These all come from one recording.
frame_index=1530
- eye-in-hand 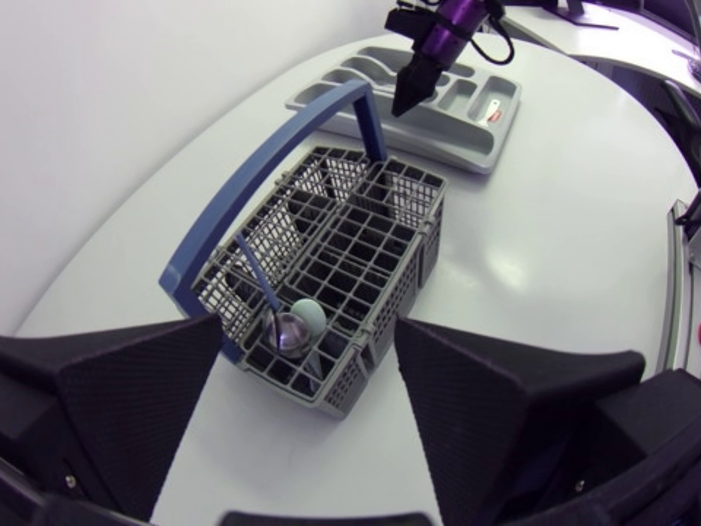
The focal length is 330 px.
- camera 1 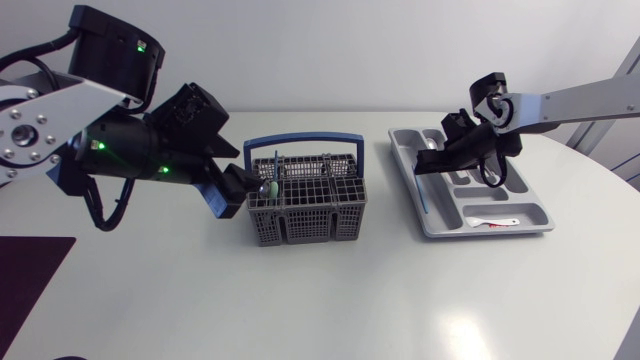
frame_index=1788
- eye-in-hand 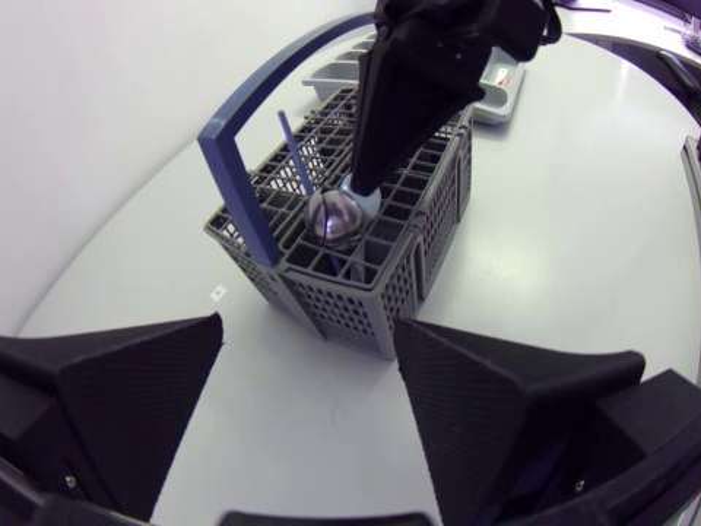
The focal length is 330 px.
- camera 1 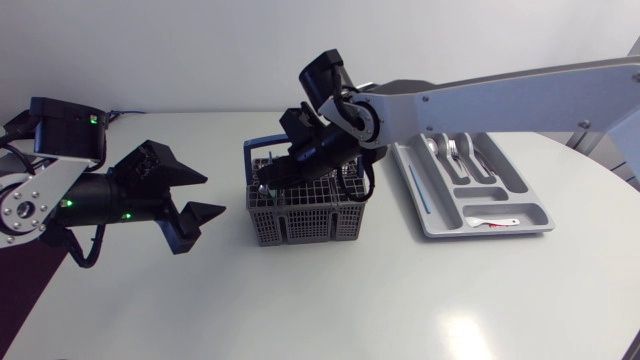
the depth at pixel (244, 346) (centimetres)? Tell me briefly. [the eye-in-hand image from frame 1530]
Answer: Somewhere near 22.1 cm.
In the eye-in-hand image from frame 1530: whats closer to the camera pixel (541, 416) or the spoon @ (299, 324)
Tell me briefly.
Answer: It looks like pixel (541, 416) is nearer.
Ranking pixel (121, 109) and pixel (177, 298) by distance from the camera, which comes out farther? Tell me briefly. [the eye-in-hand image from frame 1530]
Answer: That's pixel (121, 109).
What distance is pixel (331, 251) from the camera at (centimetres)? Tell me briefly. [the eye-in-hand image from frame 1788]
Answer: The depth is 19.0 cm.
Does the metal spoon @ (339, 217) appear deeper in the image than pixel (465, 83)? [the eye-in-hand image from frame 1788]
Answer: Yes.
